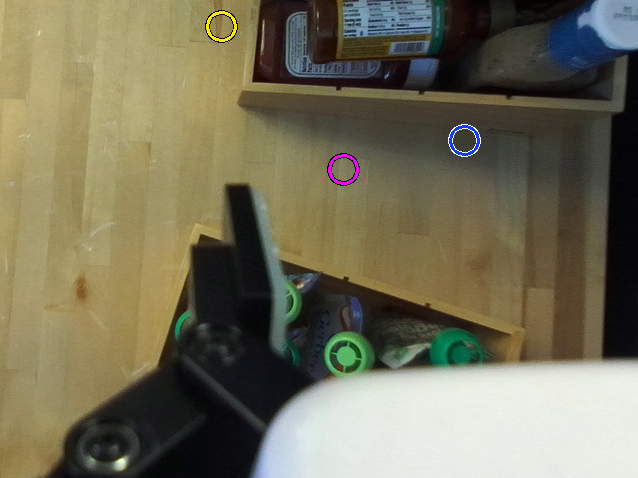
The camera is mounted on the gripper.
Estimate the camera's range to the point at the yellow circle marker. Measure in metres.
0.635 m

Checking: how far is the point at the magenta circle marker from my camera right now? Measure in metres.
0.656 m

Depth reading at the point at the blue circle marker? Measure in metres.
0.676 m

